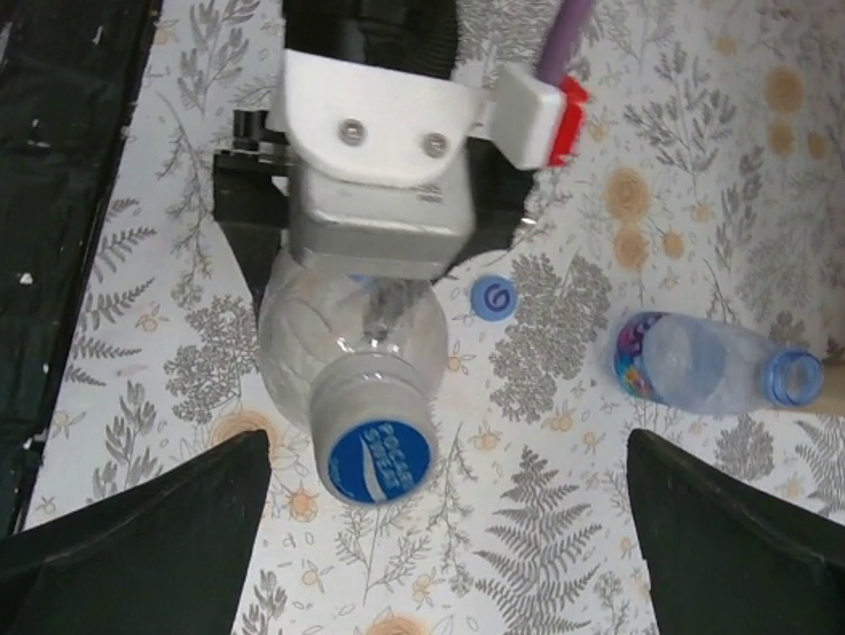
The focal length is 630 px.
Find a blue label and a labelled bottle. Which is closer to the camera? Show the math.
Blue label: pixel (381, 460), depth ~ 14.7 cm
Labelled bottle: pixel (688, 364), depth ~ 37.9 cm
Depths: 14.7 < 37.9
Closer to the camera: blue label
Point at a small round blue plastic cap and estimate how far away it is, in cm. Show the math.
Location: (492, 296)
Opposite edges: (471, 298), (516, 298)
Size in the image = 516 - 471 = 45 px
True size ~ 3.2 cm
Distance = focal length * true size / size in the image = 630 * 3.2 / 45 = 44.8 cm
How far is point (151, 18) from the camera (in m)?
0.38
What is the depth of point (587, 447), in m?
0.47
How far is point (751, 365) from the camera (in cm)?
34.2
